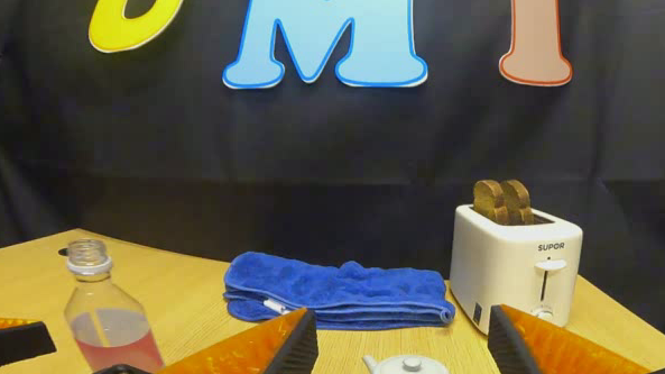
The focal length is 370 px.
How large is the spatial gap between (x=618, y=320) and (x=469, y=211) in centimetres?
29.4

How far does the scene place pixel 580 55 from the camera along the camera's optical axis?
51.2cm

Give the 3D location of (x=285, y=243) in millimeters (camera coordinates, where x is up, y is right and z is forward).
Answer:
(-112, -85, 622)

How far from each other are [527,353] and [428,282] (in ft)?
1.483

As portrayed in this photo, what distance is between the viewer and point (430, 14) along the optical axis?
20.81 inches

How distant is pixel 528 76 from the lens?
1.743 ft

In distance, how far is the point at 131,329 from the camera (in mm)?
179

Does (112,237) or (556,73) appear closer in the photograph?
(556,73)

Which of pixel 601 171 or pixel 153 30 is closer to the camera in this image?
pixel 601 171

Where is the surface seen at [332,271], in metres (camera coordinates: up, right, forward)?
(-0.153, -0.003, 0.564)

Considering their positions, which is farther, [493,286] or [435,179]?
[435,179]

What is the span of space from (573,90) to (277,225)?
23.82 inches

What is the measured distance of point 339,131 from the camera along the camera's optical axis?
1.868 feet

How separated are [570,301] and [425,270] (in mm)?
263

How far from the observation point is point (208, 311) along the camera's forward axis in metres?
0.464

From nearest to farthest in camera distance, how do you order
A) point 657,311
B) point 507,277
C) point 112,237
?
point 507,277
point 657,311
point 112,237

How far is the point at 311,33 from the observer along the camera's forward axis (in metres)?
0.550

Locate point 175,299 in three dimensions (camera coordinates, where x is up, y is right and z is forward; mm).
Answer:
(-195, -246, 490)

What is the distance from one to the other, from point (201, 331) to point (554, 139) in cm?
65.4

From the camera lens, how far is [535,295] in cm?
34.8

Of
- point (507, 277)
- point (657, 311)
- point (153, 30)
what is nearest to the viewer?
point (507, 277)

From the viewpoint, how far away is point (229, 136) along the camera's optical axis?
0.597 m

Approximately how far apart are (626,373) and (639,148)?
62.4 cm
